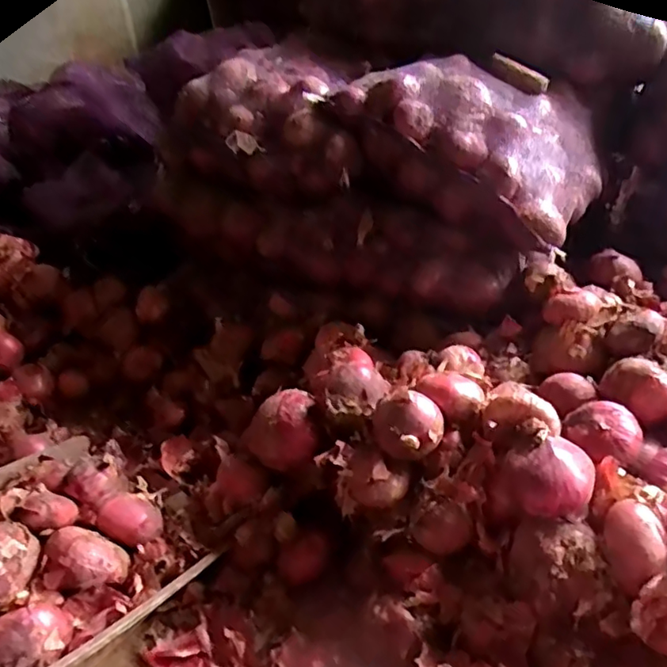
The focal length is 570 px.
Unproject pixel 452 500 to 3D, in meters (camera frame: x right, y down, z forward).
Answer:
(0.143, 0.200, 0.680)

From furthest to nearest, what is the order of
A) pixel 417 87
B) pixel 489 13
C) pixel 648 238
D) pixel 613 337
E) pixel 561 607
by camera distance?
pixel 648 238 > pixel 489 13 > pixel 417 87 > pixel 613 337 > pixel 561 607

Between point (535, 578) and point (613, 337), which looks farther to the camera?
point (613, 337)

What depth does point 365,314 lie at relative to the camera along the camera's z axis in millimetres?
983

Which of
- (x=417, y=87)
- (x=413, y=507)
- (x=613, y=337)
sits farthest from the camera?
(x=417, y=87)

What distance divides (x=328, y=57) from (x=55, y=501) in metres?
0.96

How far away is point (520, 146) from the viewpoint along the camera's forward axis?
0.88 meters

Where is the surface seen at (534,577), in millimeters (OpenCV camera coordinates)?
(214, 260, 603)

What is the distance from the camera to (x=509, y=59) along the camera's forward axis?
0.97 meters

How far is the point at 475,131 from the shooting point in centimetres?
88.0

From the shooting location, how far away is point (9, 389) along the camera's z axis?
1030 mm

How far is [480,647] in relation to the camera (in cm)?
59.7

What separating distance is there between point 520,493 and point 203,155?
0.80 m

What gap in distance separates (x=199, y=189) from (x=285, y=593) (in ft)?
2.35

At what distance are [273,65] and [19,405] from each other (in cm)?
80.1

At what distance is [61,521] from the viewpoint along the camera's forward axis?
2.497 ft

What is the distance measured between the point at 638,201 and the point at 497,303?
0.46m

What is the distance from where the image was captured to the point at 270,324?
1045 mm

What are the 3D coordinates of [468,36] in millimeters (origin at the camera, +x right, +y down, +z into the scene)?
(247, -545, 1038)

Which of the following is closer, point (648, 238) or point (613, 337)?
point (613, 337)

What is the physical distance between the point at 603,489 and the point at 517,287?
39.1 centimetres

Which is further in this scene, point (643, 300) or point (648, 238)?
point (648, 238)

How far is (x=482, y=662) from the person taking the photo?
589 millimetres
